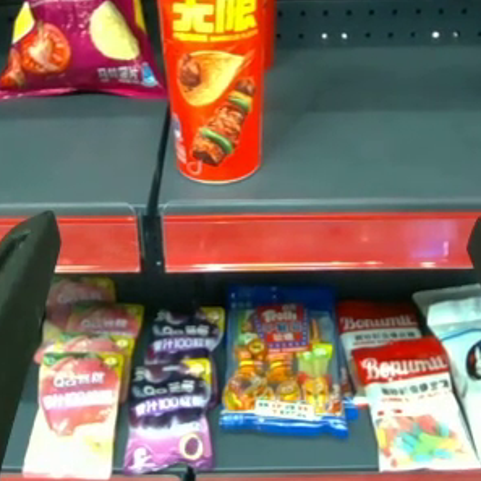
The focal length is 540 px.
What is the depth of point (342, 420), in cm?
66.8
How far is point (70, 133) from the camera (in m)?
0.456
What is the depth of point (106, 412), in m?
0.672
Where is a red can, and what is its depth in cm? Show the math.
Location: (216, 62)
Opposite edges: (167, 69), (263, 69)
Apparent span = 263 - 167 = 96 px
Real span: about 6.2 cm
Distance from the camera = focal length * real span / apparent span = 540 * 6.2 / 96 = 34.9 cm
